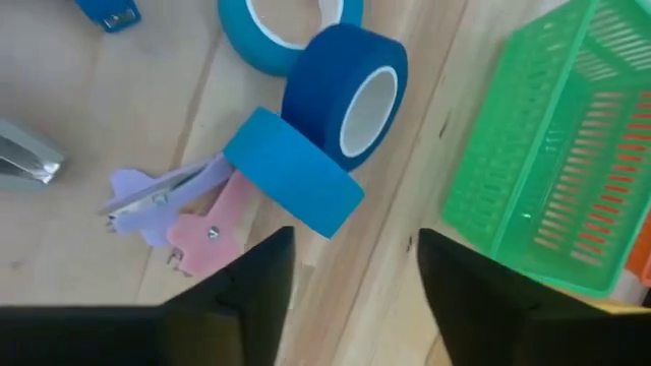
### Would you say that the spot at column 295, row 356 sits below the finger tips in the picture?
yes

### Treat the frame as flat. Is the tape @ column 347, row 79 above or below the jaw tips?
above

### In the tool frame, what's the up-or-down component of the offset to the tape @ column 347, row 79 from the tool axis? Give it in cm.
4.9 cm up

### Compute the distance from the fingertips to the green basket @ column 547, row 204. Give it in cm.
20.7 cm

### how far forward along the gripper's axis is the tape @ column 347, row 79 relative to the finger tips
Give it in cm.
3.8 cm

